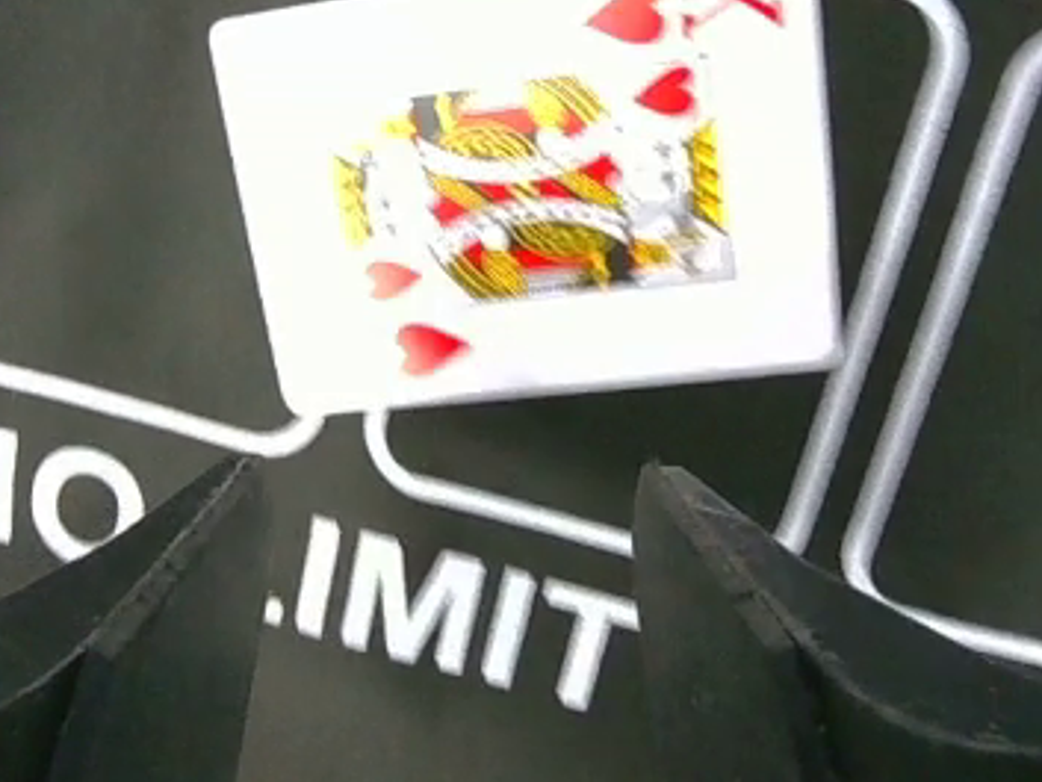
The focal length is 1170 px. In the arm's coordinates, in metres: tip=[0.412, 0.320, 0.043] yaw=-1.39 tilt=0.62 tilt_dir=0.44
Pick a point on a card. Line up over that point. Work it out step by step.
Card: pixel (544, 181)
Going straight down, the gripper lands at: (496, 397)
Gap right in the image ≈ 0.007 m
Gap up in the image ≈ 0.034 m
Image right, in the arm's axes = (cos(yaw), sin(yaw)) = (cos(-1.39), sin(-1.39)) = (0.180, -0.984)
Image up, in the arm's axes = (-sin(yaw), cos(yaw)) = (0.984, 0.180)
Move = gap right × image right + gap up × image up = 0.007 × (0.180, -0.984) + 0.034 × (0.984, 0.180) = (0.035, -0.001) m
New position = tip + move = (0.412, 0.320) + (0.035, -0.001) = (0.447, 0.319) m
Distance to move = √(0.035² + (-0.001)²) = 0.035 m
Already lined up (within 0.02 m)? 0.035 ≥ 0.02, so no
